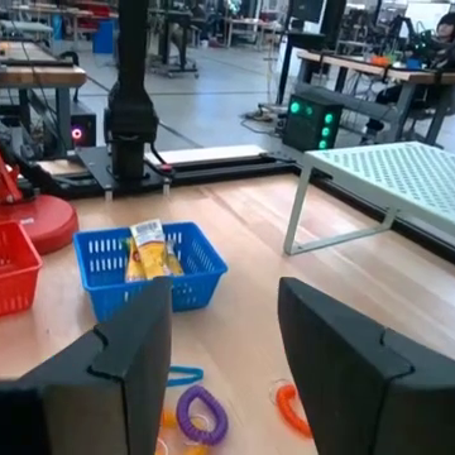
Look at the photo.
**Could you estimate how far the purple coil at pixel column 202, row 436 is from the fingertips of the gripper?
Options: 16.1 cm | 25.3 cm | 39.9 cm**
25.3 cm

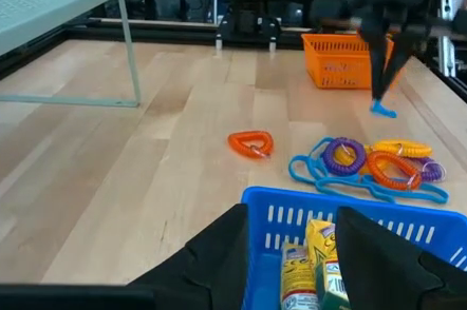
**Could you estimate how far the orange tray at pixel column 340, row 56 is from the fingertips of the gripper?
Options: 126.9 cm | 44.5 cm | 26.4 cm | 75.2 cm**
44.5 cm

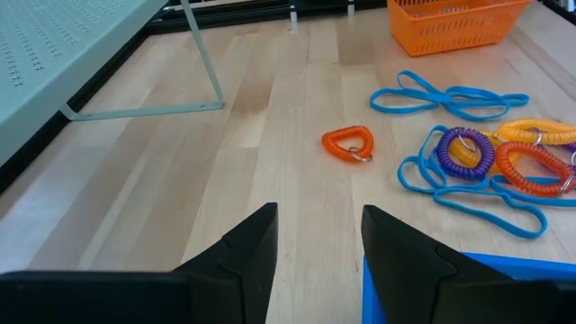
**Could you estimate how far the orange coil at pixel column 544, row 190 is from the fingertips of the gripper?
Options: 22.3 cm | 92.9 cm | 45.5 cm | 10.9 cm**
22.3 cm

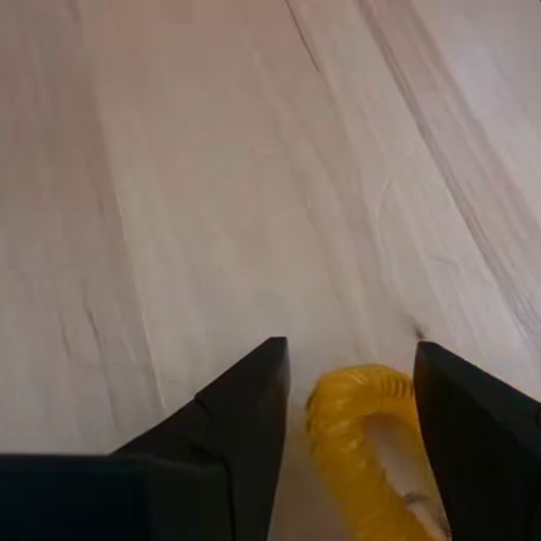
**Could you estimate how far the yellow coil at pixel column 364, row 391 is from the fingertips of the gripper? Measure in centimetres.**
1.1 cm

